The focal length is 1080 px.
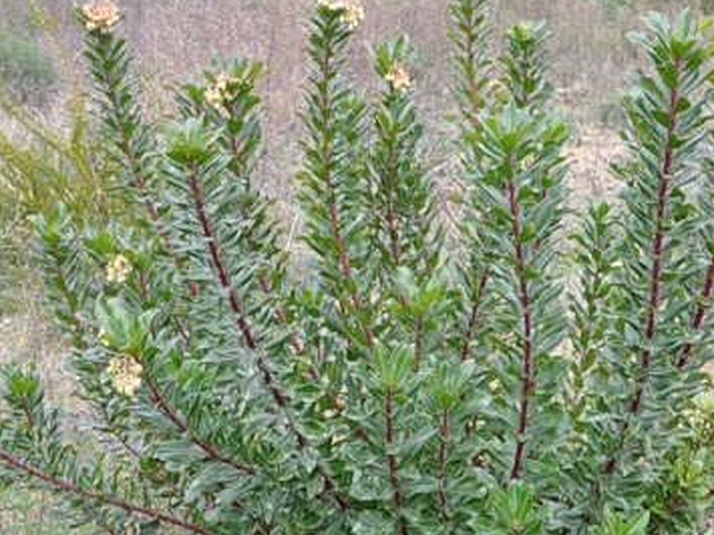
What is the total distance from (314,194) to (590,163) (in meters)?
3.60

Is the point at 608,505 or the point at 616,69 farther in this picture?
the point at 616,69

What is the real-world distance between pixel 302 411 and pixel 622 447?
0.56 meters

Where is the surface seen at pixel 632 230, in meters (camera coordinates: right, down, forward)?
(0.45, -0.06, 1.75)

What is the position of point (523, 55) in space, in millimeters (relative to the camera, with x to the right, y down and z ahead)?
(331, -421, 2134)

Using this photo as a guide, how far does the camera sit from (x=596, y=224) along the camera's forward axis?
1816 mm

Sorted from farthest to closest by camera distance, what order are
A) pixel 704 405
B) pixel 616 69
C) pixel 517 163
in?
pixel 616 69
pixel 704 405
pixel 517 163

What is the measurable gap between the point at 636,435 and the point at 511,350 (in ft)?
0.88

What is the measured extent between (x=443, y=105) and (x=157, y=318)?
4.06 m

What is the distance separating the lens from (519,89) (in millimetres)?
2186

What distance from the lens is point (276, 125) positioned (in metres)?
5.75

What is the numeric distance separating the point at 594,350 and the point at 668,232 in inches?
12.2

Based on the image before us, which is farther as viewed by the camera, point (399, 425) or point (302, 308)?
point (302, 308)

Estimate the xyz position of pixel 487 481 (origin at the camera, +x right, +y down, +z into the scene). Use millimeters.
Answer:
(210, 344, 1738)

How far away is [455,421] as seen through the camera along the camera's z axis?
1.64 metres

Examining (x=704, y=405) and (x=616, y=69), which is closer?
(x=704, y=405)

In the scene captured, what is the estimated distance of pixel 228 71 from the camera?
196 centimetres

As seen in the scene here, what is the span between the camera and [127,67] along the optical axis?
2108 millimetres

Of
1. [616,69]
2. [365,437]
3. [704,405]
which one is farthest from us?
[616,69]

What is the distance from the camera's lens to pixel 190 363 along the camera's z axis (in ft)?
5.72

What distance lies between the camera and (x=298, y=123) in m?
5.97

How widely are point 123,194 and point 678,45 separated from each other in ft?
3.80

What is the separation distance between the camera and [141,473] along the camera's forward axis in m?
2.10
